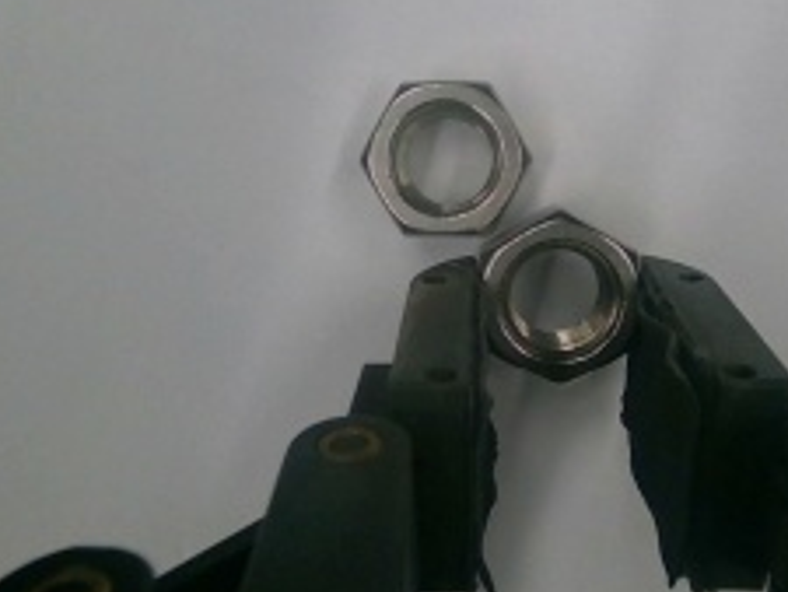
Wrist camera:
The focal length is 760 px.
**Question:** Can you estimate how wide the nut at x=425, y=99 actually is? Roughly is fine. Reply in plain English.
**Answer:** Around 2 centimeters across.

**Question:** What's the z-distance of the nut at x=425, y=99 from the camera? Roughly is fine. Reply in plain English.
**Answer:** It's about 11 centimeters away.

